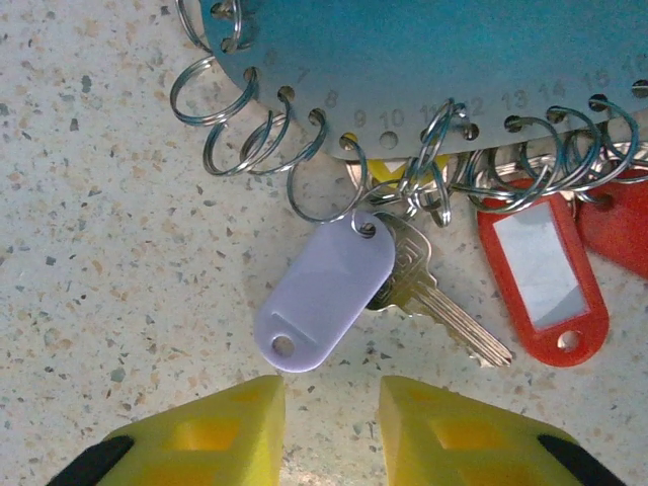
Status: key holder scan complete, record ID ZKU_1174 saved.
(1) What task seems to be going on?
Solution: The gripper seems to be handling or sorting tagged keys.
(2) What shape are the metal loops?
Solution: The metal loops are round rings.
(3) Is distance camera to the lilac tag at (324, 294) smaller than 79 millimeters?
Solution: nope
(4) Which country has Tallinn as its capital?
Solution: Estonia
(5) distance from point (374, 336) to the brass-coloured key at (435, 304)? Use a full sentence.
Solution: From point (374, 336) to the brass-coloured key at (435, 304) it is 19 millimeters.
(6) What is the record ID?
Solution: ZKU_1174
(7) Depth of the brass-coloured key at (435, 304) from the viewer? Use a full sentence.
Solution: The range from the camera to the brass-coloured key at (435, 304) is 104 millimeters.
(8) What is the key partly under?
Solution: The key is partly under the lilac tag.
